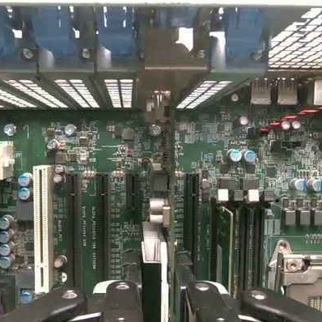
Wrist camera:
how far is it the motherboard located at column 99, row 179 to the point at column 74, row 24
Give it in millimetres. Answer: 123
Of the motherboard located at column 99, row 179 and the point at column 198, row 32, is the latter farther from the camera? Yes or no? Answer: No.
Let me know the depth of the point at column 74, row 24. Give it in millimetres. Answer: 104
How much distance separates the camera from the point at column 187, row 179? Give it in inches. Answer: 8.6
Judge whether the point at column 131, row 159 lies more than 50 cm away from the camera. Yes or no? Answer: No.
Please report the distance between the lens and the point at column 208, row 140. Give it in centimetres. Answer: 22.6
